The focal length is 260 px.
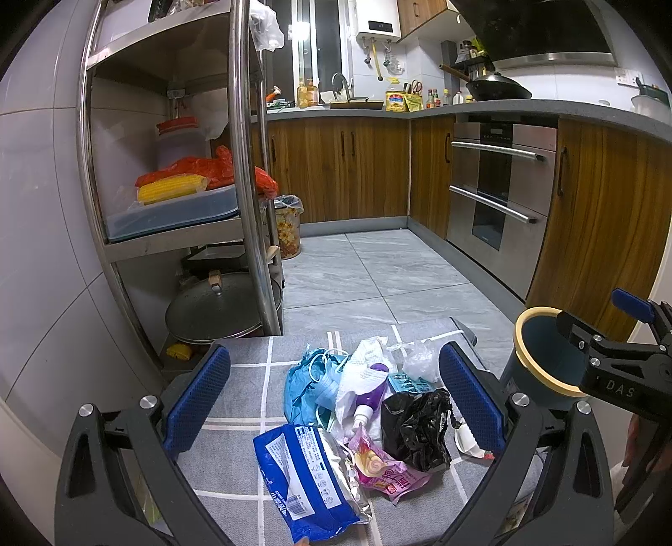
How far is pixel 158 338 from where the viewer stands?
0.642 metres

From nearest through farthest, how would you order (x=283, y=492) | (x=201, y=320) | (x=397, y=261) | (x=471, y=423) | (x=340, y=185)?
(x=471, y=423)
(x=283, y=492)
(x=201, y=320)
(x=397, y=261)
(x=340, y=185)

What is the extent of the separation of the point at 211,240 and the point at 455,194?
1.095 metres

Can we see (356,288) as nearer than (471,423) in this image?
No

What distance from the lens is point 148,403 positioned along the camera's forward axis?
61 millimetres

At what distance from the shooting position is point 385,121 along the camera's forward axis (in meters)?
1.351

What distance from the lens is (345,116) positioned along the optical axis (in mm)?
1306

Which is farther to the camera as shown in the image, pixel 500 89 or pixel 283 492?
pixel 500 89

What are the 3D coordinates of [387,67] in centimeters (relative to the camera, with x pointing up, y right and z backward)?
(171.6, 44.6, -159.0)

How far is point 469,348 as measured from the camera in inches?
17.01

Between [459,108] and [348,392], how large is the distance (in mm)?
1165

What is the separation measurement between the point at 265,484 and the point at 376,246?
135.7 cm

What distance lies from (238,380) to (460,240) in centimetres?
111.0

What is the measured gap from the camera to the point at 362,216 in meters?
1.634

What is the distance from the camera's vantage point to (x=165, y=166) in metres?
0.614

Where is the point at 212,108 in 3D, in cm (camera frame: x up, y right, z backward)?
(64.3, -46.6, -76.6)

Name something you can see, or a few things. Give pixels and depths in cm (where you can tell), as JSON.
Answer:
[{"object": "steel shelf rack", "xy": [244, 168], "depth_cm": 38.0}, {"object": "blue mask", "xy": [311, 382]}, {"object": "crumpled black bag", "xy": [416, 429], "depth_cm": 23.2}, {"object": "grey checked mat", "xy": [235, 458], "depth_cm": 27.1}, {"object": "blue wrapper", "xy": [303, 479], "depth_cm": 21.9}, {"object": "pink packet", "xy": [378, 466], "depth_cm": 21.9}]

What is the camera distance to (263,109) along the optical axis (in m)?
0.769
